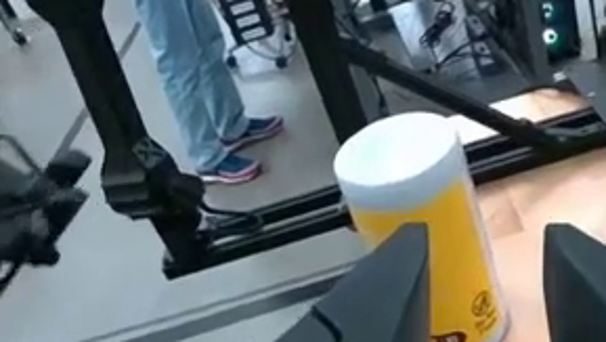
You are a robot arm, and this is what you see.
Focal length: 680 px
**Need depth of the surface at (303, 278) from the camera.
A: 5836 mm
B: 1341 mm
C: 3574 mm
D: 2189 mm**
D

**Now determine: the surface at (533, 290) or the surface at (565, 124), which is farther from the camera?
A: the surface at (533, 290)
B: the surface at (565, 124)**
B

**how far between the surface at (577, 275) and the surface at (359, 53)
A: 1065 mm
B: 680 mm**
B

